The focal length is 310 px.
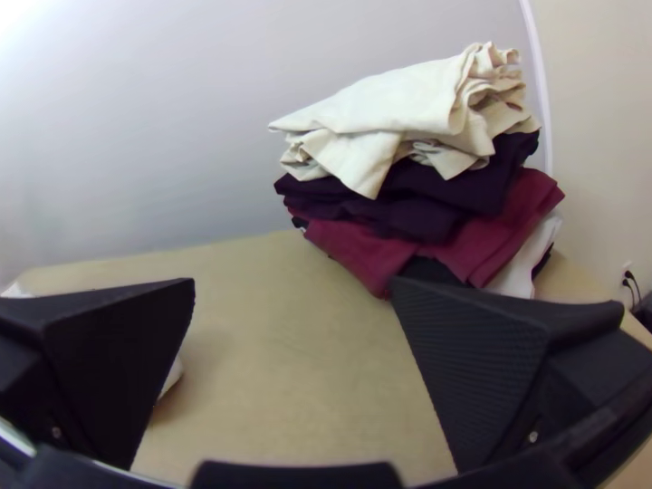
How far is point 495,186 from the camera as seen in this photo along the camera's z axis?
0.708ft

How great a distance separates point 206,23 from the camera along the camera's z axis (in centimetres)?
46.4

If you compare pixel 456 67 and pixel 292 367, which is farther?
pixel 292 367

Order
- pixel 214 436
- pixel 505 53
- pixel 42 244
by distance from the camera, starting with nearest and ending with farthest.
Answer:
pixel 214 436
pixel 505 53
pixel 42 244

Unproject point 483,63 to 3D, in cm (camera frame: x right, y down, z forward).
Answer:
(13.6, -14.4, 20.3)

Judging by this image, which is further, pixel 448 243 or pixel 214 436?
pixel 448 243

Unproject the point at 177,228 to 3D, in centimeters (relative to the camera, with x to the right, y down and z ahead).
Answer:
(-33.2, -3.0, 64.0)

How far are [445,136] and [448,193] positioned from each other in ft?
0.153

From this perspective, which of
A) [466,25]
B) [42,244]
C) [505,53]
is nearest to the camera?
[505,53]

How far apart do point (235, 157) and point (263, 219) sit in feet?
0.465

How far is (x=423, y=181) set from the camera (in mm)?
254

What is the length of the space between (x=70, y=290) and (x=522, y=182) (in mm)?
749

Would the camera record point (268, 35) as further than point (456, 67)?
Yes

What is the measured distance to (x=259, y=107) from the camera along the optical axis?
545 mm

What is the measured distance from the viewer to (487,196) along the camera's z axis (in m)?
0.218

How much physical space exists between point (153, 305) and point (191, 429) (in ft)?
0.645

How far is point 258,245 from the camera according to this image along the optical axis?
53.1 centimetres

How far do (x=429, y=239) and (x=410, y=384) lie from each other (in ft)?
0.398

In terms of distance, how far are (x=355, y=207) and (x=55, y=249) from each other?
89.6 centimetres

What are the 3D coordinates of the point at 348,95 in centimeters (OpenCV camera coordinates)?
(2.9, -17.8, 34.4)

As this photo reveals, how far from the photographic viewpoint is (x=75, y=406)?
42mm

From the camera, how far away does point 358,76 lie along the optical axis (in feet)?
1.732

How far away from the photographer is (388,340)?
271 mm
